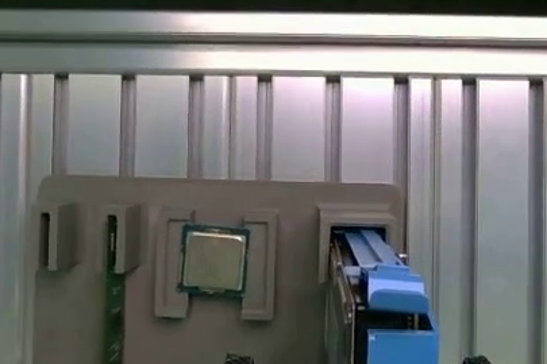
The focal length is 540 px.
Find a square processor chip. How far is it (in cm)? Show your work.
Pixel: (212, 260)
Opposite edges: (211, 294), (216, 227)
Span in pixels = sqrt((216 - 211)^2 + (294 - 227)^2) = 67 px
Physical span ≈ 3.6 cm
Depth = focal length * physical span / span in pixels = 540 * 3.6 / 67 = 29.0 cm
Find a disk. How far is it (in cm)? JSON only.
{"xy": [380, 352], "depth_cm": 15.1}
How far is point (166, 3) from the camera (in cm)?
111.6
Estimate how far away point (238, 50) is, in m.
0.308
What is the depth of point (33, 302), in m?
0.303
